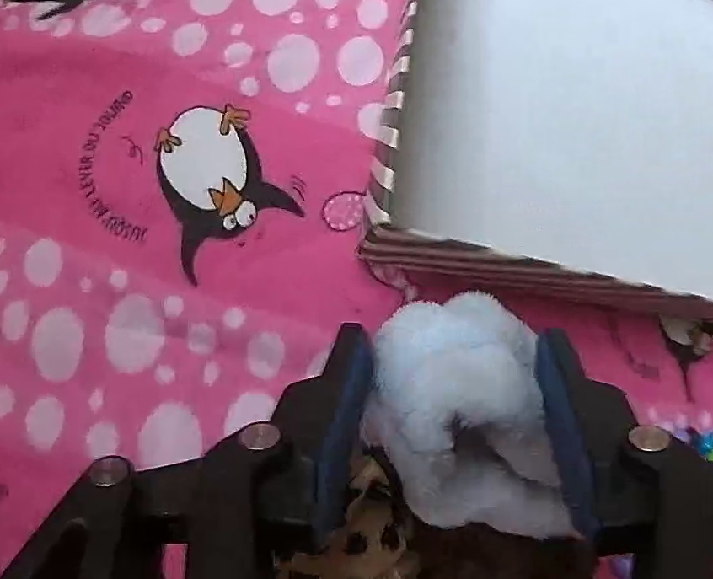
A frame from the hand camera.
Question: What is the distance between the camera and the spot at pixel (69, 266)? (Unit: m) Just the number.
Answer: 0.142

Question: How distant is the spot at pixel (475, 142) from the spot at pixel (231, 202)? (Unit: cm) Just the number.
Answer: 8.9

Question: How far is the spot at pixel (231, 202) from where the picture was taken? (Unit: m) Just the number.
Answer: 0.158

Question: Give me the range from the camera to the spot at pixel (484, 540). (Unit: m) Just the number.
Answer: 0.135

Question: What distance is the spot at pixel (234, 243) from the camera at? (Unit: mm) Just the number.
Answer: 156

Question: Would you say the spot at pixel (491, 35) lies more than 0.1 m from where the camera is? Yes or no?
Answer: Yes

